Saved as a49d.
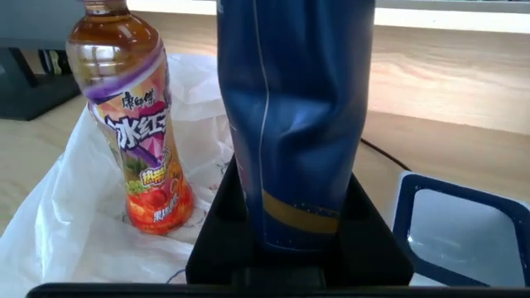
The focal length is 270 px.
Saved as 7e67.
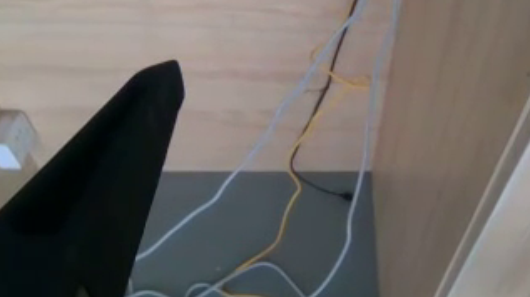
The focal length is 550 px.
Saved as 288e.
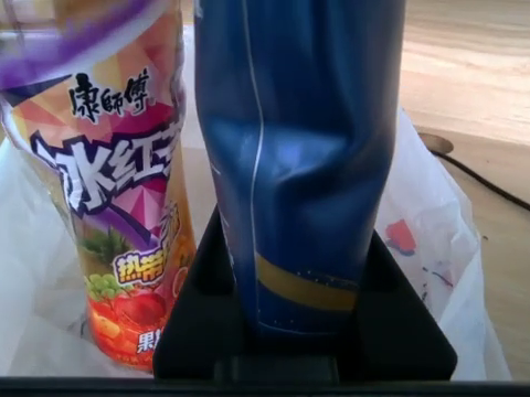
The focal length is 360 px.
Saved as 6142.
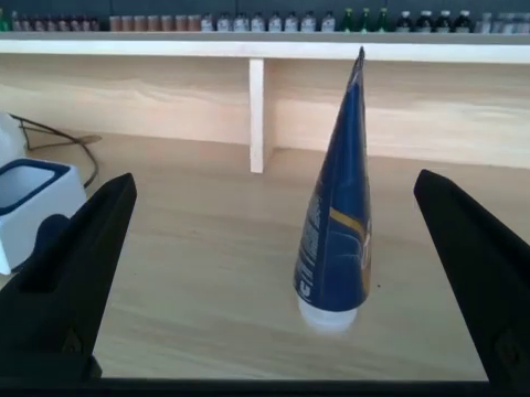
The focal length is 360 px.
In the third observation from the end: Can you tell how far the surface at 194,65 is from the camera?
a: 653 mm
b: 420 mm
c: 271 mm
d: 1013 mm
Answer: d
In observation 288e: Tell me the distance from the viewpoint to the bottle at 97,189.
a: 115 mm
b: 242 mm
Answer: a
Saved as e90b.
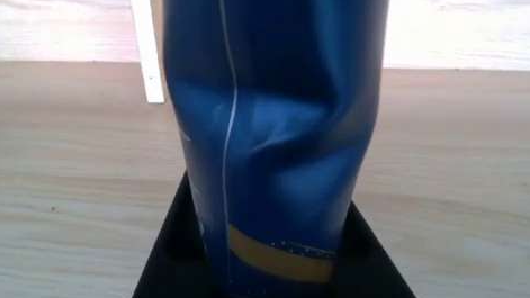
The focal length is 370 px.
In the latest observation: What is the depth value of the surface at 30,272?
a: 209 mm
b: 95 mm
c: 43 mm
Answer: a
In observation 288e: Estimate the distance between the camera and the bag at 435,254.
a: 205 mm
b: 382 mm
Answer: a
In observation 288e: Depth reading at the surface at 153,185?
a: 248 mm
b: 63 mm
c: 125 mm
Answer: c
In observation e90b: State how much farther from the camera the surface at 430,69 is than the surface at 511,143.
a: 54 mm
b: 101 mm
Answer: b
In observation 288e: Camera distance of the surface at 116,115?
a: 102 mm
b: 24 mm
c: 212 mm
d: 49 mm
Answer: a
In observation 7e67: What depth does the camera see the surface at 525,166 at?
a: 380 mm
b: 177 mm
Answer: a
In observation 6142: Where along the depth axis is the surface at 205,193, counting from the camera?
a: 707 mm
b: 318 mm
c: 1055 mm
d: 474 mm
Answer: d
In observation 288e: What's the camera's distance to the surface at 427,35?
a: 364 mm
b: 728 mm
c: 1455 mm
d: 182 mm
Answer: a
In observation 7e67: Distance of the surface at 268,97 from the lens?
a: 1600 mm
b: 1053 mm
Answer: b
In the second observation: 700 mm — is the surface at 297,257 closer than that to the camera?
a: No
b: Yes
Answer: a
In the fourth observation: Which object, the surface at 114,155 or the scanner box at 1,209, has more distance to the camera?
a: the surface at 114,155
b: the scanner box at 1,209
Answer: a
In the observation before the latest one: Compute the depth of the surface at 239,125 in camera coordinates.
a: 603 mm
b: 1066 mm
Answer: a
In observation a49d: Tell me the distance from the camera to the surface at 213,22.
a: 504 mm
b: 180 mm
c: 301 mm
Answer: a
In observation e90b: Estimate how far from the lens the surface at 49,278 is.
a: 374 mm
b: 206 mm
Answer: b
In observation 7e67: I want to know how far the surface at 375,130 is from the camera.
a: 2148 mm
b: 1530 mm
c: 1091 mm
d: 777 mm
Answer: c
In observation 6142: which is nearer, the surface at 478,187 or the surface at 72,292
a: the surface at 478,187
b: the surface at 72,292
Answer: b
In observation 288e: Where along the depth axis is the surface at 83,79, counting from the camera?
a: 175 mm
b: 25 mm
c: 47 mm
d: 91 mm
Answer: d
